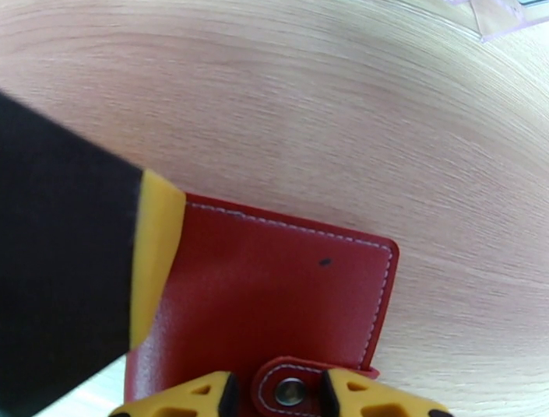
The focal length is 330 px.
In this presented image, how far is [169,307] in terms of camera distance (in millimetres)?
89

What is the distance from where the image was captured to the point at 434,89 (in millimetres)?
109

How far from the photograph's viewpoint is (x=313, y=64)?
4.15 inches

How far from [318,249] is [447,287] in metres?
0.057

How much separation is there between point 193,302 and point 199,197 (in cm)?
3.0

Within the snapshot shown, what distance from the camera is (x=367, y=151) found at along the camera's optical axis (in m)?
0.106

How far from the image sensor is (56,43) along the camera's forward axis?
98 mm

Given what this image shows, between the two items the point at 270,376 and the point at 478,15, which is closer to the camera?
the point at 270,376

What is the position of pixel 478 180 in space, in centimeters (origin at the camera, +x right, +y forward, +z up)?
(8.0, 10.9, 1.2)

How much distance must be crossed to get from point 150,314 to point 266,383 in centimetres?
4.7

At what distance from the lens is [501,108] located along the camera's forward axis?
0.112m

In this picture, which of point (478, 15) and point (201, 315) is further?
point (478, 15)

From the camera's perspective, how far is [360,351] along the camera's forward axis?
9.3cm

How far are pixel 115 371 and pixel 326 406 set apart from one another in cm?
7.5

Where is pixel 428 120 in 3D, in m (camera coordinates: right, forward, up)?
(0.057, 0.108, 0.033)

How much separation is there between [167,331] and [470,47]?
0.539ft

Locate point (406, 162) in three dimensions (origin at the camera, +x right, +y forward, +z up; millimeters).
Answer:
(46, 107, 16)

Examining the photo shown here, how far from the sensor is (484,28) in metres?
0.113

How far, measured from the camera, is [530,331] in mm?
111

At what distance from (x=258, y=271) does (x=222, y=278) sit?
0.034ft
